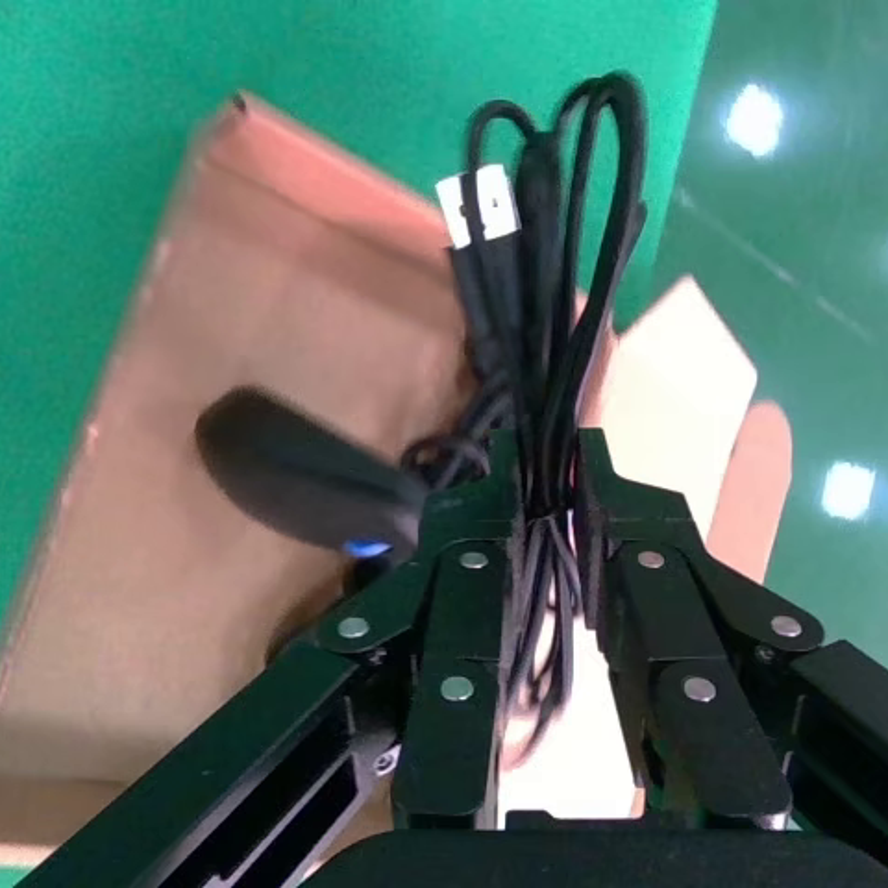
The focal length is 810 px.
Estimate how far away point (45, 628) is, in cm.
27.6
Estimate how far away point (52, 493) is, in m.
0.276
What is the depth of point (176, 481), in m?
0.300
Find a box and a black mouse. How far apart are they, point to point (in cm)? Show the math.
Box: at (160, 631), depth ~ 30.0 cm
Black mouse: at (302, 472), depth ~ 28.4 cm
Gap across the image ~ 8.3 cm
Depth gap = 30.0 - 28.4 = 1.6 cm
Straight-line distance = sqrt(gap across the image**2 + depth gap**2) = sqrt(8.3**2 + 1.6**2) = 8.5 cm
